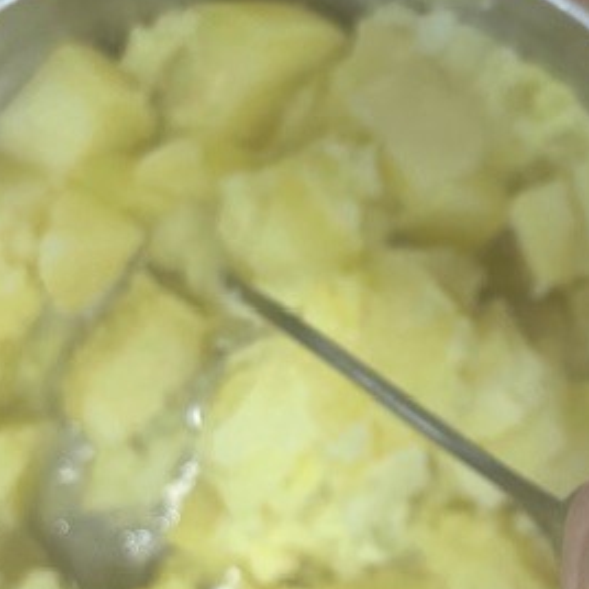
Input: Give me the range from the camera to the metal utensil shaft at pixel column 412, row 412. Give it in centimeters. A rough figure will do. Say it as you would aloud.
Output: Forty-two centimetres
